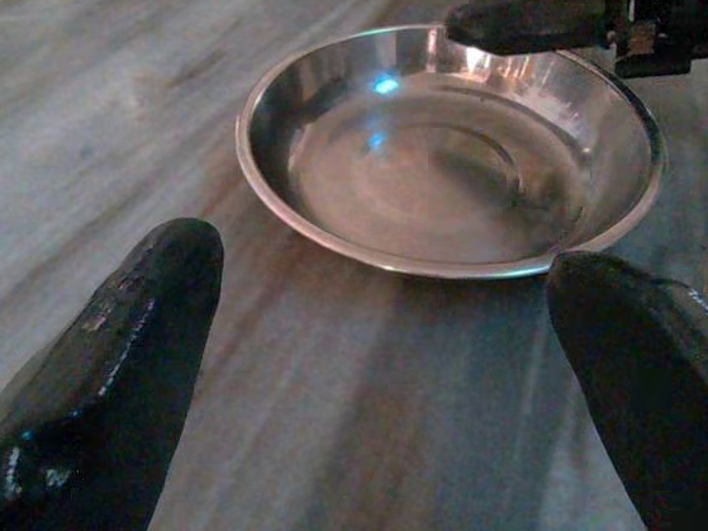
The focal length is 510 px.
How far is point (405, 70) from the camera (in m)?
0.261
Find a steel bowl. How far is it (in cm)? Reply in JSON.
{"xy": [421, 153], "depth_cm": 22.3}
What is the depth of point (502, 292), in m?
0.171
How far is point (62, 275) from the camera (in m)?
0.179
